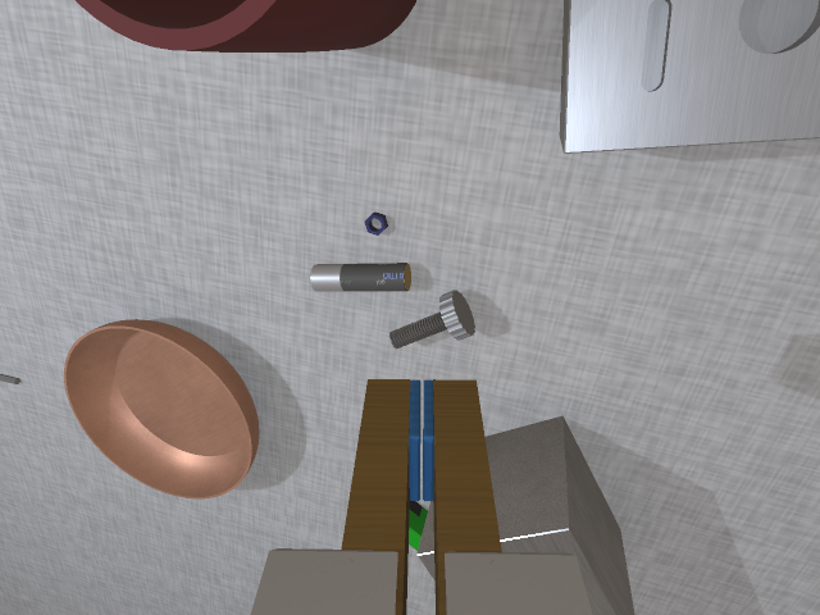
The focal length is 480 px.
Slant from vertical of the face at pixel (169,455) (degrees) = 47
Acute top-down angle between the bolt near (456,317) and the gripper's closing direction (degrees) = 29
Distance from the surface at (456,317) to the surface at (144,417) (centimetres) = 24.7
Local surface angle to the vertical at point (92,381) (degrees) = 32
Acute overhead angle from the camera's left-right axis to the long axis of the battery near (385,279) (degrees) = 6
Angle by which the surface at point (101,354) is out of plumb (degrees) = 42
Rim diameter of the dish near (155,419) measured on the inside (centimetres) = 12.7
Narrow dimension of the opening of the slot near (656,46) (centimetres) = 0.6
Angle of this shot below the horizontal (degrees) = 61
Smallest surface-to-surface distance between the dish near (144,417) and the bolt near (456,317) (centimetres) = 9.8
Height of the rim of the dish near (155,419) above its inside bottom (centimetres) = 2.5
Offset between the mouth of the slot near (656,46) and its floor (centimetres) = 0.4
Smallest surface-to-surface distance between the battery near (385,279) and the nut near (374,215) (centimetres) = 1.4
